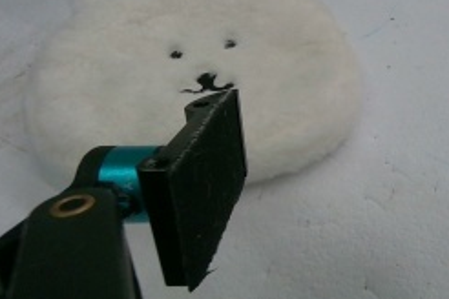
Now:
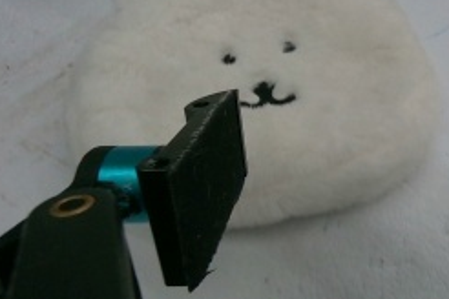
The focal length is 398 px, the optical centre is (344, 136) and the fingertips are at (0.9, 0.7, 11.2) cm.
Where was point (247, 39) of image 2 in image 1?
[192, 37]
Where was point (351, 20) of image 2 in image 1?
[282, 19]
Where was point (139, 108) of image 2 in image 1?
[93, 95]
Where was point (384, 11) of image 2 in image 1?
[313, 12]
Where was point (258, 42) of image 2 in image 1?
[202, 40]
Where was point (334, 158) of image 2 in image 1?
[262, 131]
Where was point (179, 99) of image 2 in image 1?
[131, 88]
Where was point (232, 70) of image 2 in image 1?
[179, 63]
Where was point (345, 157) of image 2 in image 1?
[272, 130]
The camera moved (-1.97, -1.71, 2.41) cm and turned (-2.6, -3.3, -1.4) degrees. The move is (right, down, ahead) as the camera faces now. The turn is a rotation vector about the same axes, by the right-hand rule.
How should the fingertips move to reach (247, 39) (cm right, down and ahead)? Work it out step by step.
Match in image 1: (192, 37)
Lens distortion: small
With the camera's turn undone = (192, 37) rotated by (2.6, 3.3, 1.4) degrees = (219, 16)
Shift in x = 219 - 247 = -28 px
Pixels from centre = 219 - 344 = -125 px
Depth = (focal length * move right - pixels from centre * move ahead) / shift = (398 * (-1.97) - (-125) * 2.41) / (-28) = (-784.06 - (-301.25)) / (-28) = -482.81 / (-28) = 17.2 cm
Right of the camera = (x - centre x) * depth / focal length = (247 - 344) * 17.2 / 398 = -4.2 cm
Down from the camera = (y - centre y) * depth / focal length = (39 - 136) * 17.2 / 398 = -4.2 cm
Offset = (right, down, depth) - fingertips = (-4.2, -4.2, 17.2) - (0.9, 0.7, 11.2) = (-5.1, -4.9, 6.0) cm
Between the fingers? no
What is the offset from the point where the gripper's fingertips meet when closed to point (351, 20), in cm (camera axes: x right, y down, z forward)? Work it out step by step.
Match in image 1: (282, 19)
Lens distortion: small
With the camera's turn undone = (282, 19) rotated by (2.6, 3.3, 1.4) degrees = (308, -1)
Shift in x = 308 - 351 = -43 px
Pixels from centre = 308 - 344 = -36 px
Depth = (focal length * move right - pixels from centre * move ahead) / shift = (398 * (-1.97) - (-36) * 2.41) / (-43) = (-784.06 - (-86.76)) / (-43) = -697.3 / (-43) = 16.2 cm
Right of the camera = (x - centre x) * depth / focal length = (351 - 344) * 16.2 / 398 = 0.3 cm
Down from the camera = (y - centre y) * depth / focal length = (20 - 136) * 16.2 / 398 = -4.7 cm
Offset = (right, down, depth) - fingertips = (0.3, -4.7, 16.2) - (0.9, 0.7, 11.2) = (-0.6, -5.4, 5.0) cm
Between the fingers? no
